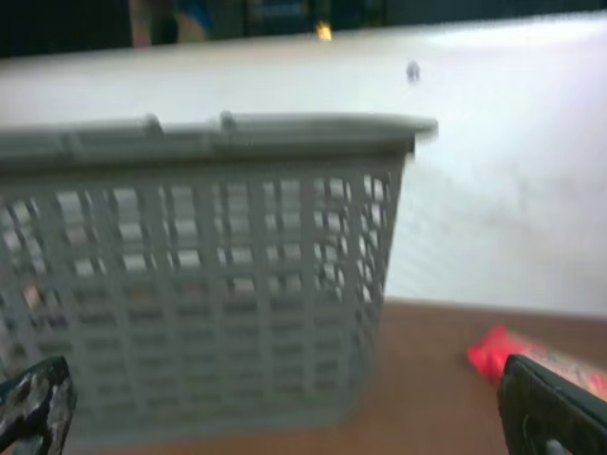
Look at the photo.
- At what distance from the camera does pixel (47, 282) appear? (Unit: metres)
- Roughly 0.288 metres
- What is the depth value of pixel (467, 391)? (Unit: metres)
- Roughly 0.439 metres
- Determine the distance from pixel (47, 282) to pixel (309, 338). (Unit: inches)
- Roughly 8.0 inches
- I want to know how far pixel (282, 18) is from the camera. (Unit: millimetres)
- Roughly 610 millimetres
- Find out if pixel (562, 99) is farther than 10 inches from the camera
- Yes
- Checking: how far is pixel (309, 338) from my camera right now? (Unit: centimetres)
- Roughly 34.4 centimetres
